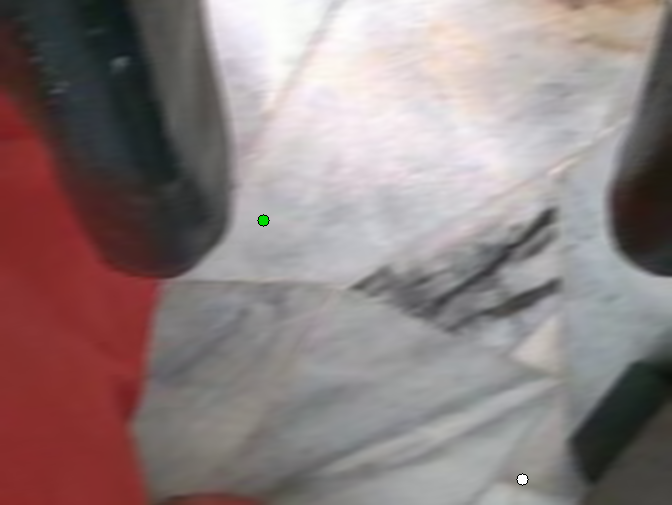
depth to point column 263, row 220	27.5 inches
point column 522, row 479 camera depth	35.9 inches
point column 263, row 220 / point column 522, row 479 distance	17.7 inches
